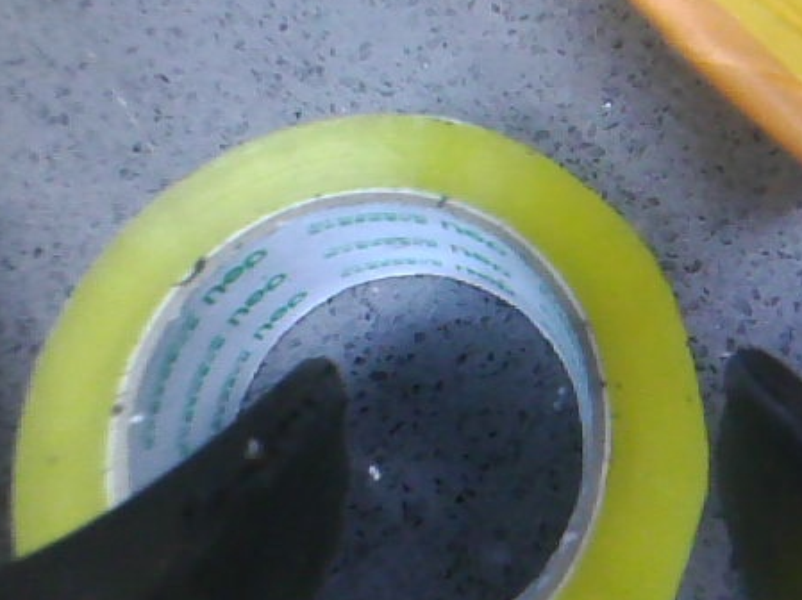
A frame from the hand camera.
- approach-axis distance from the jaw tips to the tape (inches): 2.1
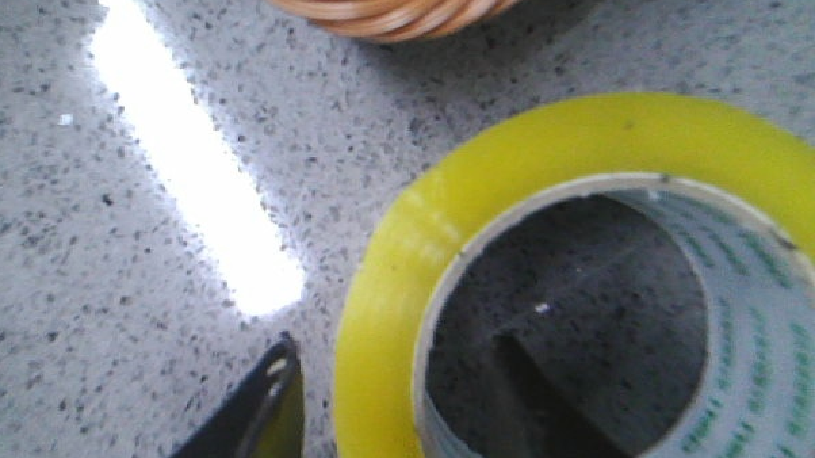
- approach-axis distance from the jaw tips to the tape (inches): 0.7
